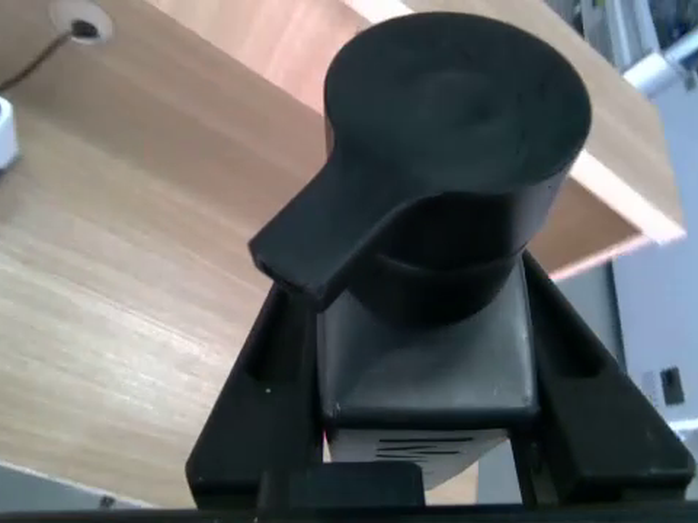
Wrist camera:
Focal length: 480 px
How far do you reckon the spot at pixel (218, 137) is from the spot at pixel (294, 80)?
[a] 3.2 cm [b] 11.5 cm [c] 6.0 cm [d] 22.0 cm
b
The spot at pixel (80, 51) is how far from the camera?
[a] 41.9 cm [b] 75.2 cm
a
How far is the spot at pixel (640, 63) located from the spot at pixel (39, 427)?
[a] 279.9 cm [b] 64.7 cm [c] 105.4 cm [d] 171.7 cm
a
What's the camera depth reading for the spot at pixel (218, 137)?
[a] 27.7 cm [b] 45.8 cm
b
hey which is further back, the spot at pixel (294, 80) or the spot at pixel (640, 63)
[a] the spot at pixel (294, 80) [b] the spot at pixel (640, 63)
b
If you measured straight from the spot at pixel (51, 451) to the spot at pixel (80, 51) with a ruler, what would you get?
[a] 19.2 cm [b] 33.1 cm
b
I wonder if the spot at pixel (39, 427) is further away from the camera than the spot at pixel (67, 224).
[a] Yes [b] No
b
